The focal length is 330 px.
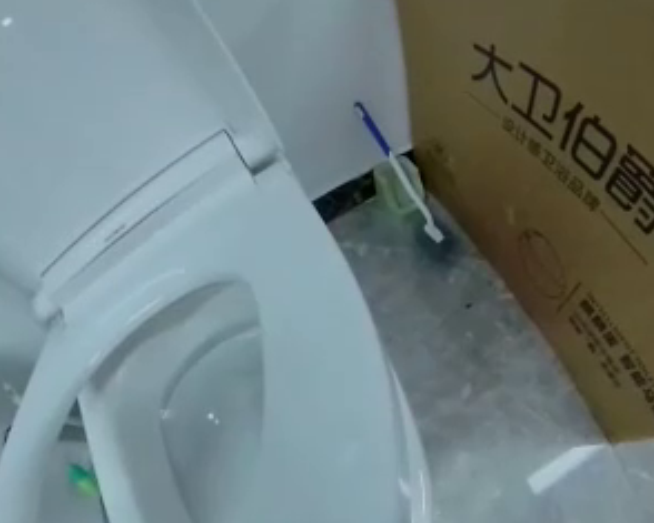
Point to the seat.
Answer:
(316, 406)

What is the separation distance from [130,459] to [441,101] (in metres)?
0.726

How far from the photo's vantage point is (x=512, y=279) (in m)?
0.658

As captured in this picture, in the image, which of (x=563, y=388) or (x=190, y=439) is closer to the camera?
(x=190, y=439)

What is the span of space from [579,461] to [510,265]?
40.8 centimetres

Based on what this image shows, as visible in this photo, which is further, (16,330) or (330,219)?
(330,219)

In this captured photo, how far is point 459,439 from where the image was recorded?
554 mm

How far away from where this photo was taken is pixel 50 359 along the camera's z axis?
13.35 inches

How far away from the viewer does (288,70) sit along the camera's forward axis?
59.6 cm

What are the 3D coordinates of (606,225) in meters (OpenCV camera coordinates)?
(0.345, -0.067, 0.369)

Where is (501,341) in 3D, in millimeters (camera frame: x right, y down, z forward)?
(361, 147, 637)

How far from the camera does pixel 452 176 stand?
72.3cm

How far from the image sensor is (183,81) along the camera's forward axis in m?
0.335

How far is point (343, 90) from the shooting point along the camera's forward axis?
67.2 cm

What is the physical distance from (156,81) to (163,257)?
0.182m

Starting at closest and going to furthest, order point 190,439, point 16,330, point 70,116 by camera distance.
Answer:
point 70,116, point 190,439, point 16,330

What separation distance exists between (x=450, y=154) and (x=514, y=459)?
0.610 m

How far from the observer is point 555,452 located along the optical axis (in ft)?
1.617
